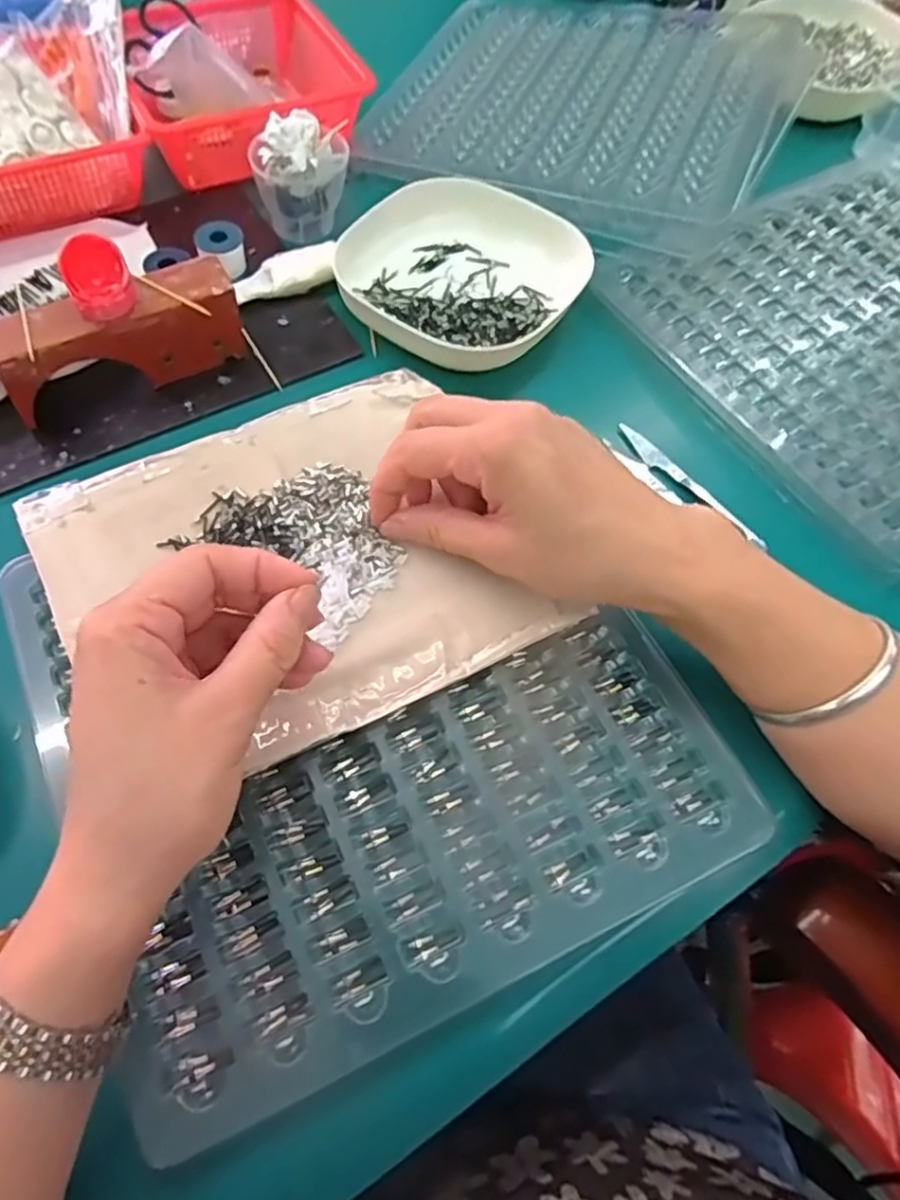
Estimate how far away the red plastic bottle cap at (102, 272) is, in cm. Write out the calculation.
Opposite edges: (76, 235), (118, 319)
True span ≈ 4.8 cm
Span in the image = √((118 - 76)² + (319 - 235)²) = 94 px
Focal length ≈ 670 px
Depth = focal length · true span / span in the image = 670 · 4.8 / 94 = 34.2 cm
